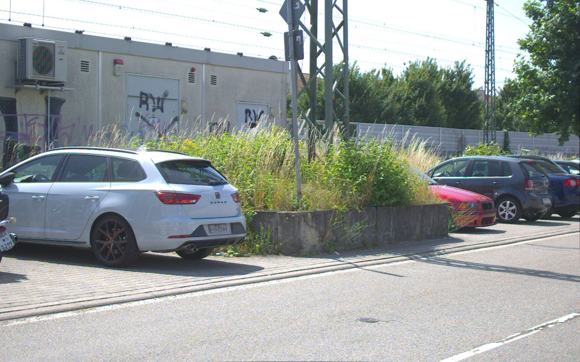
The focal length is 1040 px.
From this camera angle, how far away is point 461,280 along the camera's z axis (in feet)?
42.8

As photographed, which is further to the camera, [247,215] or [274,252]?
[274,252]

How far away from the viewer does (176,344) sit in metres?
8.20

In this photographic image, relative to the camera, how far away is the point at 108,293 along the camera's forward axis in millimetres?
10559

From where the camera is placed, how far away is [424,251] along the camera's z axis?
1614 cm

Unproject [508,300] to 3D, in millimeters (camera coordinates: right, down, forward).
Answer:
(2395, 1336, 11266)

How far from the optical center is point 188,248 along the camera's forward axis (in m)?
12.1

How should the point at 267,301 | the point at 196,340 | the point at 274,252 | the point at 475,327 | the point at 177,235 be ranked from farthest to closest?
the point at 274,252 → the point at 177,235 → the point at 267,301 → the point at 475,327 → the point at 196,340

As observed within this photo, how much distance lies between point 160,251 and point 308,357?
455cm

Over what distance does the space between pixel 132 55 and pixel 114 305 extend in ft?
37.0

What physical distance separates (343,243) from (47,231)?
4262 millimetres

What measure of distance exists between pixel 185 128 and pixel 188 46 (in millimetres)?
1738

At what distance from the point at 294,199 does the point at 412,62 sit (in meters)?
62.2

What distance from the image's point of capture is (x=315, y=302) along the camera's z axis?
35.5ft

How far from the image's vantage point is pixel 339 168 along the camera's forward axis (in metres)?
15.8

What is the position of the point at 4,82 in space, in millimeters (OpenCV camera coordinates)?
(-4952, -1639, 18040)

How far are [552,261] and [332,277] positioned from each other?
4.52 m

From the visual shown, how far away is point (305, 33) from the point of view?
17.1 meters

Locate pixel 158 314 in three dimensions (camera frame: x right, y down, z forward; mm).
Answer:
(-1212, 1278, 9674)

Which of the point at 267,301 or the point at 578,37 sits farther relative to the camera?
the point at 578,37

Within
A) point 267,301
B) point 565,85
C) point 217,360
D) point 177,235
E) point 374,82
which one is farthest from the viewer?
point 374,82

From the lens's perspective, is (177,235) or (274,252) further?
(274,252)

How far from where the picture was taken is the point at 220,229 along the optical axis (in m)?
12.3
